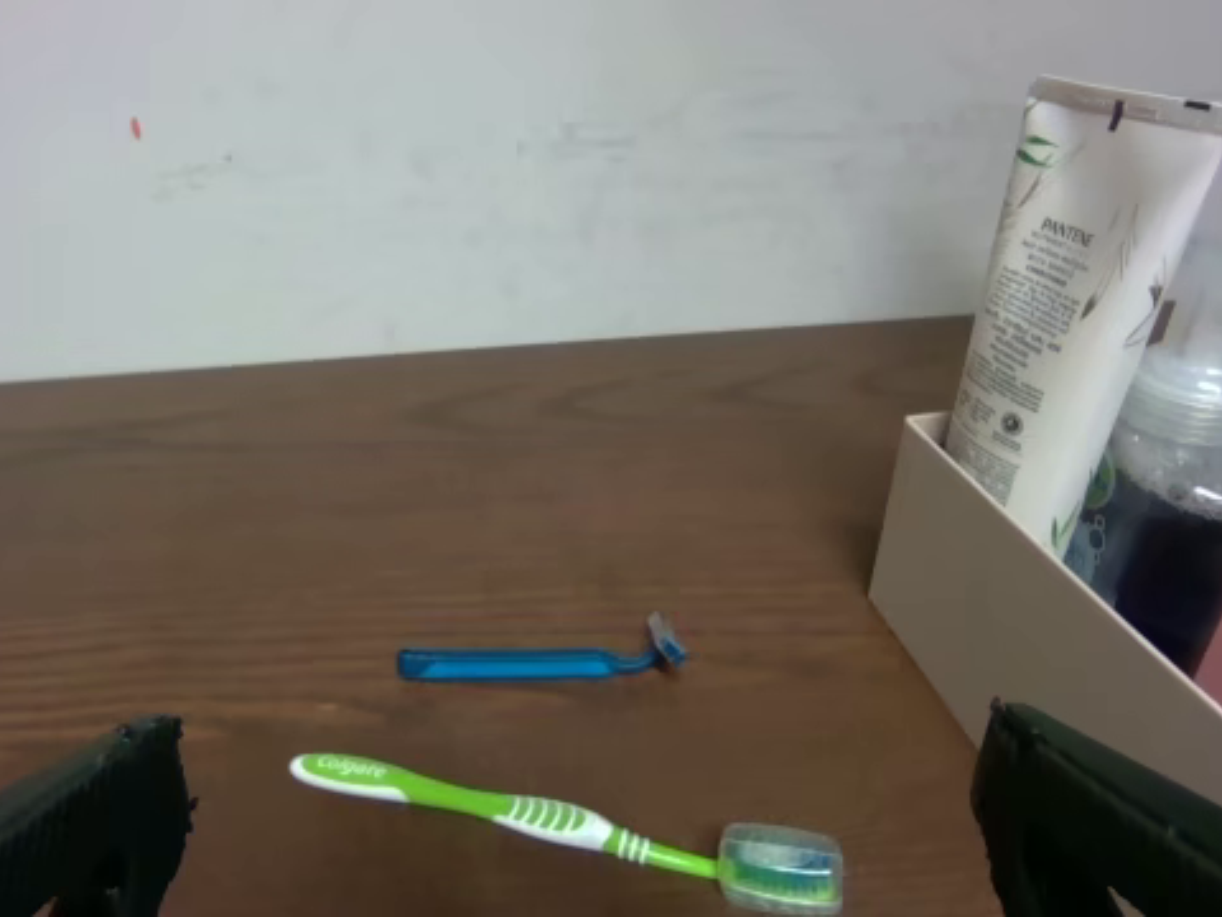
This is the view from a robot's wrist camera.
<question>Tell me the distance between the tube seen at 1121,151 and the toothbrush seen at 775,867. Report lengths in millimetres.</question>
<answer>233 mm</answer>
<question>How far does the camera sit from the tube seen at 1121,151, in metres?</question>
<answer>0.235 m</answer>
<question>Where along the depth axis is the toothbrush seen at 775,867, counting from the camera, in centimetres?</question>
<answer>24.7 cm</answer>
